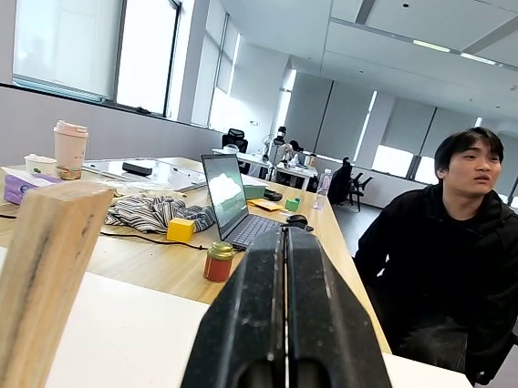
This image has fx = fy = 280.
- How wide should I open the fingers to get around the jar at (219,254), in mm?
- Width-wise, the jar at (219,254) comes in at 49 millimeters.
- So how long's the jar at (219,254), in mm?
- The length of the jar at (219,254) is about 82 millimeters.
